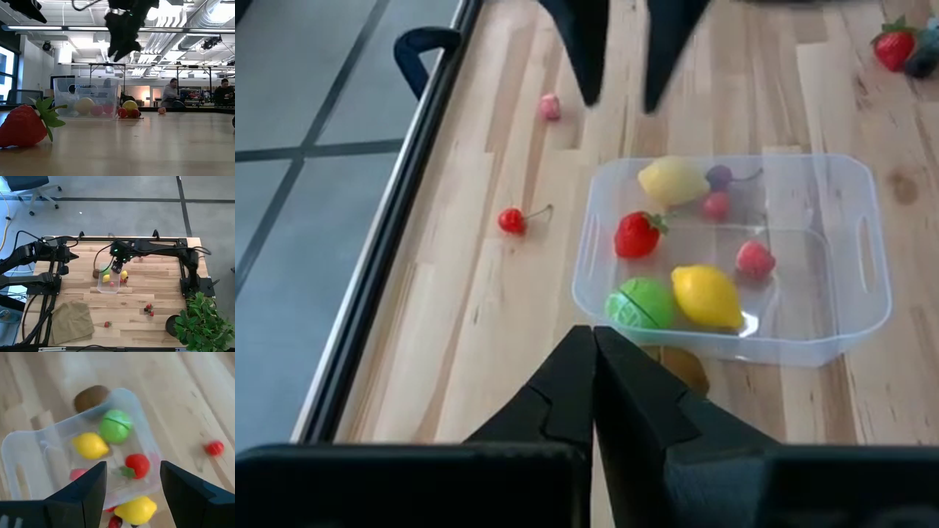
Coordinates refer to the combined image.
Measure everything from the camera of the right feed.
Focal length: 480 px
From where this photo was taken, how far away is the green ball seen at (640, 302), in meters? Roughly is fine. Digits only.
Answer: 0.37
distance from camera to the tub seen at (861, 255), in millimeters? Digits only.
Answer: 386
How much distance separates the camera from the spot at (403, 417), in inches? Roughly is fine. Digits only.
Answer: 15
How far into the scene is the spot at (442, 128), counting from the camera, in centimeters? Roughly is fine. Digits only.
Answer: 56
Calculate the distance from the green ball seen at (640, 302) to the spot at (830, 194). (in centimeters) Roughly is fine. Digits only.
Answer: 19
